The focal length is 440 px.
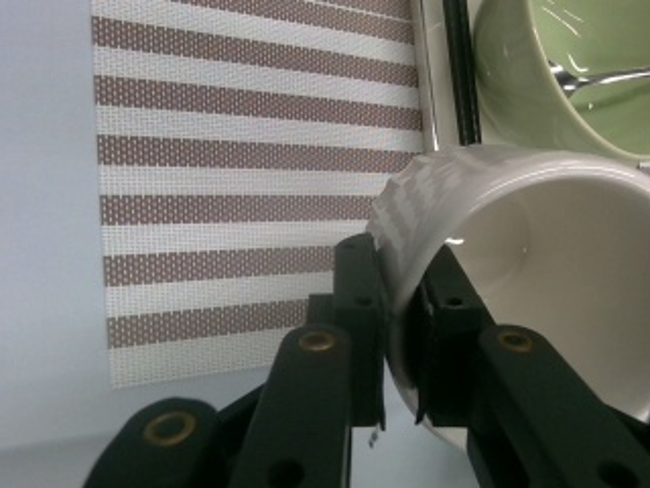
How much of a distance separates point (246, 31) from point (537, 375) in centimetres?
18.2

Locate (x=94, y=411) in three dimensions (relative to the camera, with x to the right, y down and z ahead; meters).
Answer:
(-0.083, 0.060, 0.162)

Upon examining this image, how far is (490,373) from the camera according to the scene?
6.7cm

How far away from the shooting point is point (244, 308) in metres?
0.18

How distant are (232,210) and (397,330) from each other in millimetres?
114

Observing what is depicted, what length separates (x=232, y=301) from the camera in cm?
18.2

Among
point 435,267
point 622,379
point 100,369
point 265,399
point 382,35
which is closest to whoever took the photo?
point 265,399

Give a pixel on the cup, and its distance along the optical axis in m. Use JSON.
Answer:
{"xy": [573, 275], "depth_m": 0.152}

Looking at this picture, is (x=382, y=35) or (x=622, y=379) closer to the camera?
(x=622, y=379)

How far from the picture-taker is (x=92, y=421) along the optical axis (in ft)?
0.53

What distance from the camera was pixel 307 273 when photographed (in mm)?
195

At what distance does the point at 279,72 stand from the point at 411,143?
0.07m

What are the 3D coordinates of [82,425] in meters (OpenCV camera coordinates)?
(-0.086, 0.065, 0.160)

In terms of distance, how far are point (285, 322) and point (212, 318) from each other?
0.03m

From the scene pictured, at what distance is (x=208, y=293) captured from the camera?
0.18 metres

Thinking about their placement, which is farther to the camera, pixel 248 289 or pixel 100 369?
pixel 248 289

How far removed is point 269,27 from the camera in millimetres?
195

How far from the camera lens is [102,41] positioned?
0.560 feet
